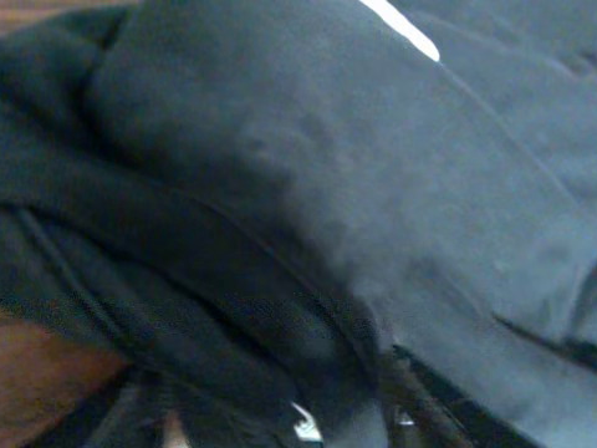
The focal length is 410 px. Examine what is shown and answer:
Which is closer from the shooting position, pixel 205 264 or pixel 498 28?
pixel 205 264

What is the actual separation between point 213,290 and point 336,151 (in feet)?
0.194

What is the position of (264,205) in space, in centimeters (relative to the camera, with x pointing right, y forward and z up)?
(-1.0, 11.5, 0.5)

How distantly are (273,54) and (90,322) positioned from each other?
0.090 m

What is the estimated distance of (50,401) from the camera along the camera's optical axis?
0.280 ft

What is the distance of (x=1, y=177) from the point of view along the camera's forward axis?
8.5 centimetres

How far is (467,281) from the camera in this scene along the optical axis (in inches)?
5.91

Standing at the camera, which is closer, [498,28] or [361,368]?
[361,368]

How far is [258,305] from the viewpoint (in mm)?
108

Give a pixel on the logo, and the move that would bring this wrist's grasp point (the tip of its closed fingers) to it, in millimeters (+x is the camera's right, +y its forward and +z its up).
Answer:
(404,29), offset (46, 59, 107)

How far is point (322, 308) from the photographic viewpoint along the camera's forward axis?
0.116m

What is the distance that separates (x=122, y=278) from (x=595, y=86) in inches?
9.14

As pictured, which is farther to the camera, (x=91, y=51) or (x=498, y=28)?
(x=498, y=28)

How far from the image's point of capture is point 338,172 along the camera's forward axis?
0.129 meters

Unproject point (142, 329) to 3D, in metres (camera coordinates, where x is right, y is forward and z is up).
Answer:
(-0.036, 0.092, -0.024)

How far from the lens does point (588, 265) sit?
0.185m

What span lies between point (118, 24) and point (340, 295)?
0.317ft

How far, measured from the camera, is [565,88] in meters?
0.194
